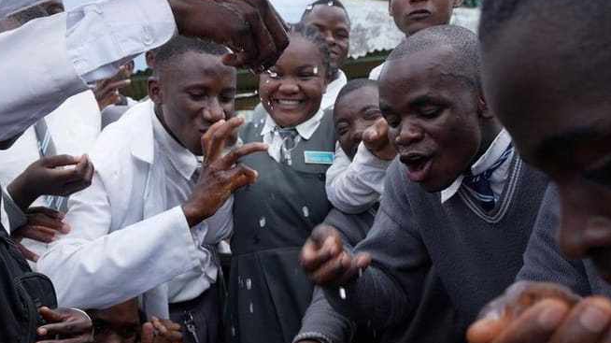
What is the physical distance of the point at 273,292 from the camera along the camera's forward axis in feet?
12.1

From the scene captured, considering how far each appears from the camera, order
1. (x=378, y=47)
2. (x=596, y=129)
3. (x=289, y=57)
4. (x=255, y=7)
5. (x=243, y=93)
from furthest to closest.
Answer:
1. (x=378, y=47)
2. (x=243, y=93)
3. (x=289, y=57)
4. (x=255, y=7)
5. (x=596, y=129)

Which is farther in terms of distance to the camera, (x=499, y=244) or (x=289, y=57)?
(x=289, y=57)

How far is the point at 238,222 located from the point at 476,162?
4.27ft

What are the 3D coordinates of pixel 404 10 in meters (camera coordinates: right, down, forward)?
(0.62, -1.01, 5.43)

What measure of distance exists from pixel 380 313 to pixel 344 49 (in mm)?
3425

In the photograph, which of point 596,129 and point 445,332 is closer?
point 596,129

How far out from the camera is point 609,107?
3.69 ft

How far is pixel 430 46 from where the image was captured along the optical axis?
303 centimetres

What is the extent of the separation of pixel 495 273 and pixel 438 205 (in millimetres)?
338

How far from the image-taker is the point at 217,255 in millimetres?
3999

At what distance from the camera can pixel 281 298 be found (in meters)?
3.71

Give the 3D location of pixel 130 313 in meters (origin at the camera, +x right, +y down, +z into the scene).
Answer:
(-0.68, 0.55, 3.26)

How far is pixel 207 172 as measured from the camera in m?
3.15

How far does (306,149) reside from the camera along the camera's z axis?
4198mm

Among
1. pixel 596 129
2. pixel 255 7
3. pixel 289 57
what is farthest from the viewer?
pixel 289 57

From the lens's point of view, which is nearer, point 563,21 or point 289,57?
point 563,21

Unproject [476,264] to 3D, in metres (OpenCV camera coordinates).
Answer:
(0.56, 0.31, 2.85)

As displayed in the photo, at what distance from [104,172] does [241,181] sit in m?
0.69

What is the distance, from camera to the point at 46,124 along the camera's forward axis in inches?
156

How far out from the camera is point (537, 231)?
233 cm

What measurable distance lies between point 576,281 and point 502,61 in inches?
46.1

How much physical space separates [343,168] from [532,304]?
9.51 feet
